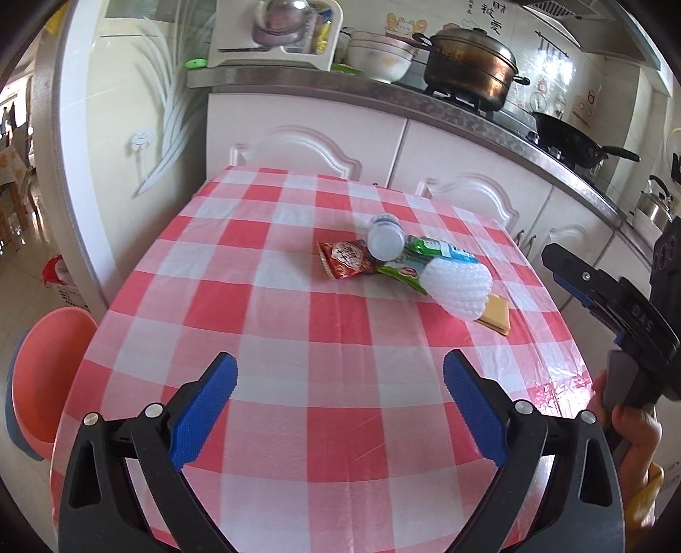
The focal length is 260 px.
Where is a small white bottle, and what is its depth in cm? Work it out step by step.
Location: (385, 238)
Endpoints: (367, 246), (403, 230)
Size in the image = √((403 − 367)² + (246 − 230)²) = 39 px
True size ≈ 4.1 cm
Distance from the camera = focal length × true size / size in the image = 260 × 4.1 / 39 = 27.3 cm
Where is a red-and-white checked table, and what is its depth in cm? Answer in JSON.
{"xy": [264, 323], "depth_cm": 21.5}
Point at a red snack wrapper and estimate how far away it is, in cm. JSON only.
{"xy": [346, 257], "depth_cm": 27.1}
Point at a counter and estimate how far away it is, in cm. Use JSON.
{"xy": [426, 102], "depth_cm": 37.3}
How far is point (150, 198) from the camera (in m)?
0.425
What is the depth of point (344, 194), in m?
0.426
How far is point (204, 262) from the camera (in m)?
0.250
